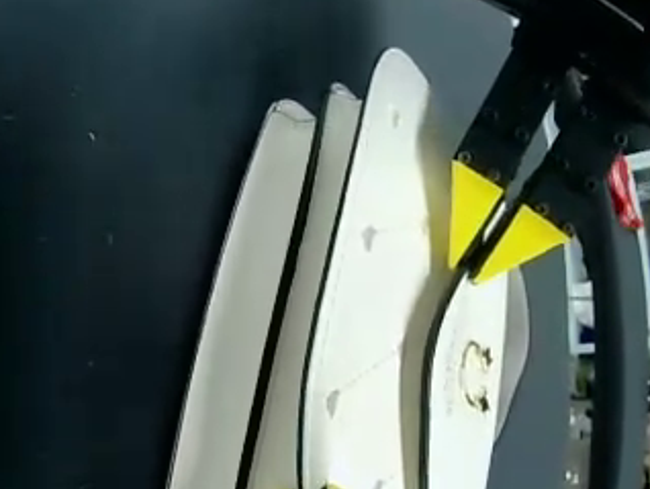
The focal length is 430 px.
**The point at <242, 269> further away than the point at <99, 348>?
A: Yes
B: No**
A

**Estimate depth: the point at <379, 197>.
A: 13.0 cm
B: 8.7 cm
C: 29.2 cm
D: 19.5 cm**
A

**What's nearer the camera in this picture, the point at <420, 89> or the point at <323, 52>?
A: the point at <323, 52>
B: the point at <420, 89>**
B

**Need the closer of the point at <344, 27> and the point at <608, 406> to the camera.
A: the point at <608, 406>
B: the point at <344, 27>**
B

